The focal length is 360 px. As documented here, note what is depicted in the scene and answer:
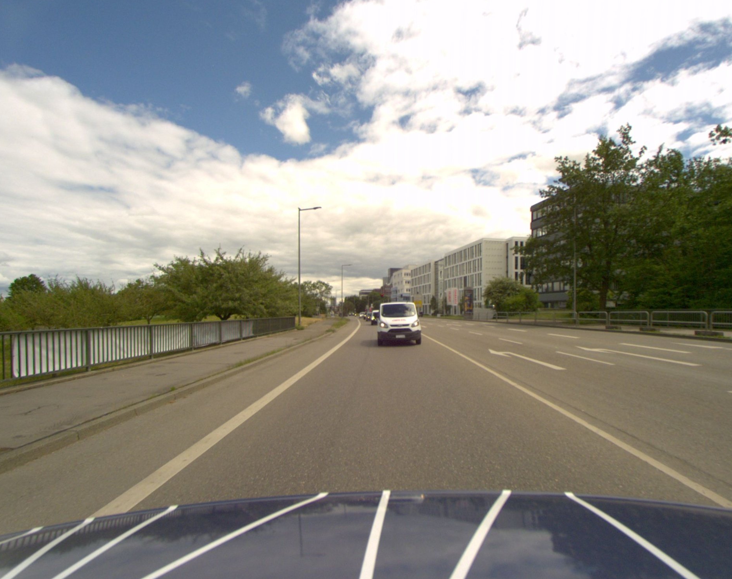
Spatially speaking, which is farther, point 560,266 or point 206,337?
point 560,266

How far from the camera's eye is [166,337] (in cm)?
1150

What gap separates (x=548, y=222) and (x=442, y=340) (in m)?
19.0

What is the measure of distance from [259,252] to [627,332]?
26.4m

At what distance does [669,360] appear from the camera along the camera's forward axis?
9490 mm

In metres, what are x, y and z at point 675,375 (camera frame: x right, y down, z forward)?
(7.15, 1.97, 7.64)

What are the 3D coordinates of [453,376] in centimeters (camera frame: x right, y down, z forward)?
(222, 218, 866)

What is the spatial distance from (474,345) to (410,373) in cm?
724

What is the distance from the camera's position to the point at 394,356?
12.6 m

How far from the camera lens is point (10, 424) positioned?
17.2 feet

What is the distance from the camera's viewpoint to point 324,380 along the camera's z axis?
8665 mm

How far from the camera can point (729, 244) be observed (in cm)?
2390

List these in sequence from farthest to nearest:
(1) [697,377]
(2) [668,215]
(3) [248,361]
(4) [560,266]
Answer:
(4) [560,266] → (2) [668,215] → (3) [248,361] → (1) [697,377]

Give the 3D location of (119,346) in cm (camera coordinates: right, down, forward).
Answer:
(-634, 151, 952)

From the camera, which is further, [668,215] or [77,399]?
[668,215]

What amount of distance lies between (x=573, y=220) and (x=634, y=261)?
582 cm

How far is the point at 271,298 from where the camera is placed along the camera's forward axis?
87.4ft

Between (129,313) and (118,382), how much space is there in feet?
100

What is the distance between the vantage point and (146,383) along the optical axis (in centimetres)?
807

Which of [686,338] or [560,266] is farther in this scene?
[560,266]

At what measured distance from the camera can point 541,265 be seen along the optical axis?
3202 centimetres

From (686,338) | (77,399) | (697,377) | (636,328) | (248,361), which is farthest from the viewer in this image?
(636,328)

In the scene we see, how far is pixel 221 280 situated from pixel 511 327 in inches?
840
